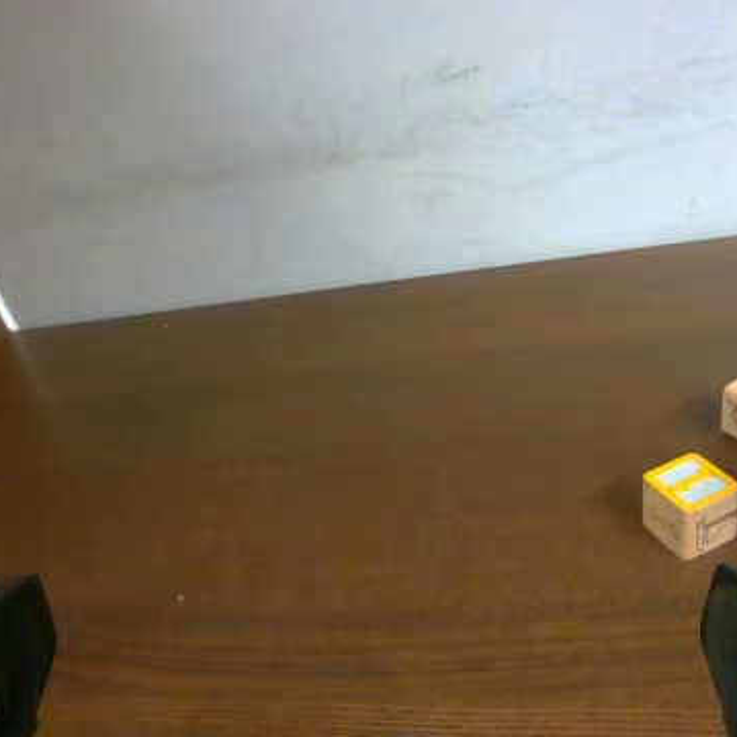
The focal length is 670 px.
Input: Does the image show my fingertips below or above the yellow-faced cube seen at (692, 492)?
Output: below
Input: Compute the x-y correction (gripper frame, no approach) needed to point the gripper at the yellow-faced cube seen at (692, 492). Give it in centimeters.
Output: right by 13.6, then down by 10.3
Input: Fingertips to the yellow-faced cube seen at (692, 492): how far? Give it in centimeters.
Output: 23.9
